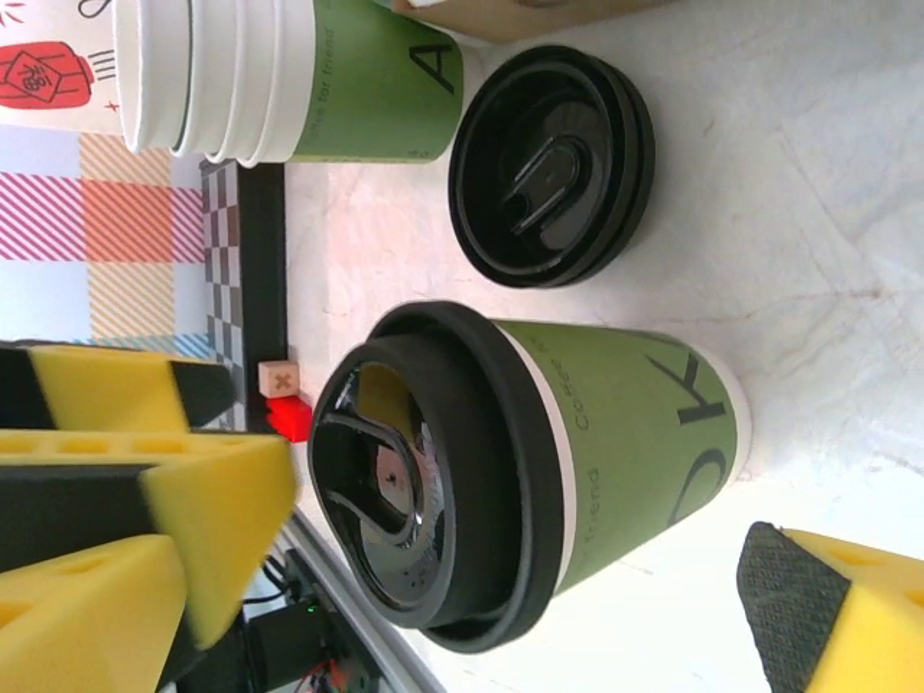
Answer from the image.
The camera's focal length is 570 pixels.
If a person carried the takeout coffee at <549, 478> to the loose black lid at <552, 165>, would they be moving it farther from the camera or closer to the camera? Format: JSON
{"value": "farther"}
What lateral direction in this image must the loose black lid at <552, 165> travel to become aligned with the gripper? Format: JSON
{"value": "left"}
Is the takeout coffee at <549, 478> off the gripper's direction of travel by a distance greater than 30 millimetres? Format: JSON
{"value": false}
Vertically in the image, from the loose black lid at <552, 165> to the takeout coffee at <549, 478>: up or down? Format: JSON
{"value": "down"}
